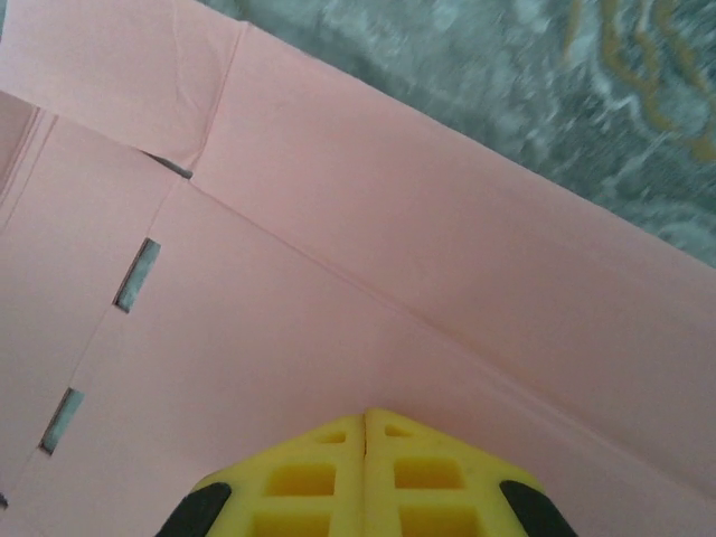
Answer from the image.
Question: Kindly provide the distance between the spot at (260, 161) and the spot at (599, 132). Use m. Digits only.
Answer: 0.074

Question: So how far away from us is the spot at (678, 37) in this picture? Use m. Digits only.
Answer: 0.087

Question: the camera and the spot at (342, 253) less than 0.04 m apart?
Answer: No.

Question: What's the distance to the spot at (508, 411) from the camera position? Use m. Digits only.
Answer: 0.091

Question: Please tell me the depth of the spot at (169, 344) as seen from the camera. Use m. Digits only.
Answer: 0.112

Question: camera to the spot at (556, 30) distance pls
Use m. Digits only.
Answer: 0.091

